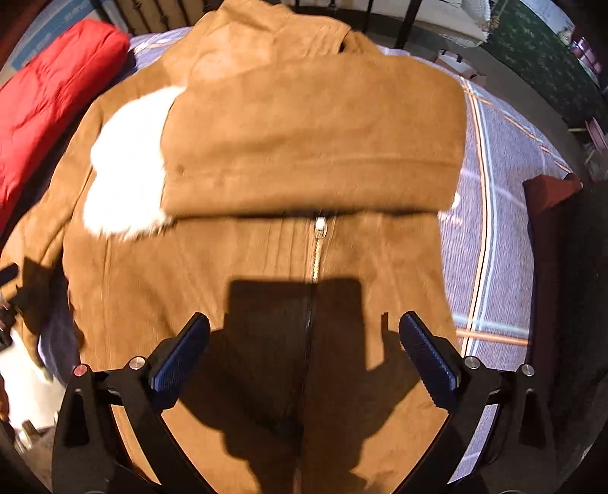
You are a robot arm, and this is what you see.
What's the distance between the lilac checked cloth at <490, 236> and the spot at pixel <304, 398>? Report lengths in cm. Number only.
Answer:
24.5
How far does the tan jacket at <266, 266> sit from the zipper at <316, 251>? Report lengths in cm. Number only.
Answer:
4.0
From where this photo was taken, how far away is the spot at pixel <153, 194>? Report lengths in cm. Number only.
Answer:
16.8
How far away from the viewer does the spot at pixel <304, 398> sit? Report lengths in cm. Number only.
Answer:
15.4
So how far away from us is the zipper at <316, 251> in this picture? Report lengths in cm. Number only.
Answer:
17.9
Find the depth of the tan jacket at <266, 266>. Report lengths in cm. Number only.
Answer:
17.9
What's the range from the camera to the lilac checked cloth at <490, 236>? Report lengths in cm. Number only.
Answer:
19.4
